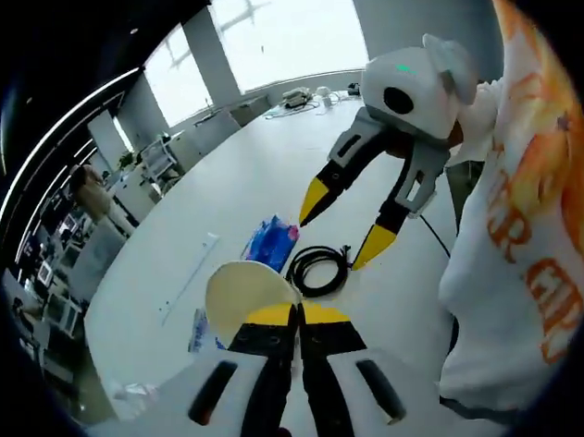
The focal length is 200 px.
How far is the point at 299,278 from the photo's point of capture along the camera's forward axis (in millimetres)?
345

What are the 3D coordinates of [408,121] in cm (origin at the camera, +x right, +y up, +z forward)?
(8.2, 6.9, 10.8)

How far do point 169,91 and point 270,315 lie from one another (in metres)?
4.22

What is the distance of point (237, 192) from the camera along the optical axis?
635mm

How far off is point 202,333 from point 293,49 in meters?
2.52

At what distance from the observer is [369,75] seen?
0.10 meters

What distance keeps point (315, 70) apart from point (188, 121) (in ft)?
8.28

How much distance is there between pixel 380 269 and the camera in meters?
0.32

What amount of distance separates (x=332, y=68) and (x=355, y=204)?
2056 mm

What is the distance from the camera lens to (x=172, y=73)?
2.27 metres

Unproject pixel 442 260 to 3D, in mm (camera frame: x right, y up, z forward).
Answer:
(279, -78, 277)

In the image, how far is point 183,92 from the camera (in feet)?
8.34

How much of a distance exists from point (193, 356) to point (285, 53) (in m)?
2.61

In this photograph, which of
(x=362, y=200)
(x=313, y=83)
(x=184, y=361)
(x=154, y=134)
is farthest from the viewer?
(x=154, y=134)

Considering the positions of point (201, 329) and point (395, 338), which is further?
point (201, 329)

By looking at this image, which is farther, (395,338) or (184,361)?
(184,361)

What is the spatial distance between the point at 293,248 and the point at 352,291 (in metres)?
0.15

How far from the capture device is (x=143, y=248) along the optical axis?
0.59m

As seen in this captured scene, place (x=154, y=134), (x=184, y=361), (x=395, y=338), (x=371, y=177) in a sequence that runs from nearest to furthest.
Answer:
(x=395, y=338) < (x=184, y=361) < (x=371, y=177) < (x=154, y=134)

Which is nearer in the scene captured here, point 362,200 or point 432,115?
point 432,115

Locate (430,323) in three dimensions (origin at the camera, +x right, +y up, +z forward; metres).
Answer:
(0.216, -0.167, 0.216)

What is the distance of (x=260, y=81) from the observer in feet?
6.81

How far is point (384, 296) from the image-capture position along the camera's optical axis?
280 mm
